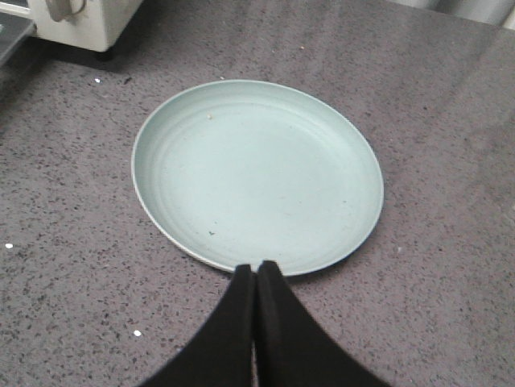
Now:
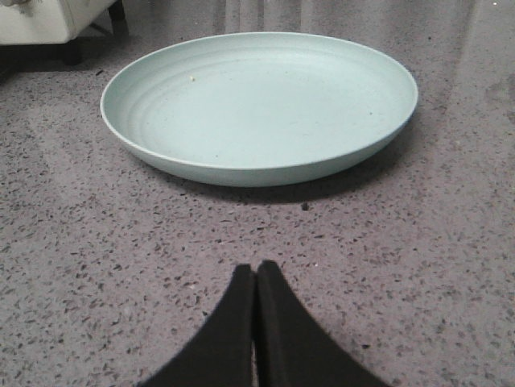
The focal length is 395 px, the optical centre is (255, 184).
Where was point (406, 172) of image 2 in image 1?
[351, 272]
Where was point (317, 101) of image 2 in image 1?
[306, 175]
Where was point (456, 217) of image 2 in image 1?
[371, 325]
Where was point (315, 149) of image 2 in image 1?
[292, 233]
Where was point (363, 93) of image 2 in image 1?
[345, 176]
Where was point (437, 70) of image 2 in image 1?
[415, 155]
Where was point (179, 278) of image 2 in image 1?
[171, 340]
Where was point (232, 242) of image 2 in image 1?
hidden
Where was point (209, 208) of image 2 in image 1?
[201, 277]
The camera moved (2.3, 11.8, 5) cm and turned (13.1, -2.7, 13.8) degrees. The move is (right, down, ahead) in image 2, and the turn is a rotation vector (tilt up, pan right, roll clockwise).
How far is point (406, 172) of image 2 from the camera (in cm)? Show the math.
Same point in image 1: (351, 272)
Lens distortion: small
Corrected for the turn = (351, 272) rotated by (-13.1, 2.7, -13.8) degrees = (410, 344)
Parallax in y = 344 − 172 = 172 px
Pixels from centre = 344 − 184 = 160 px
Depth = (focal length × move down − pixels from centre × move ahead) / parallax = (395 × 11.8 − 160 × 5) / 172 = (4661 − 800) / 172 = 3861 / 172 = 22.4 cm
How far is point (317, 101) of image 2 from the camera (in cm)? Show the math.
Same point in image 1: (306, 175)
Lens distortion: small
Corrected for the turn = (306, 175) rotated by (-13.1, 2.7, -13.8) degrees = (333, 251)
Parallax in y = 251 − 101 = 150 px
Pixels from centre = 251 − 184 = 67 px
Depth = (focal length × move down − pixels from centre × move ahead) / parallax = (395 × 11.8 − 67 × 5) / 150 = (4661 − 335) / 150 = 4326 / 150 = 28.8 cm
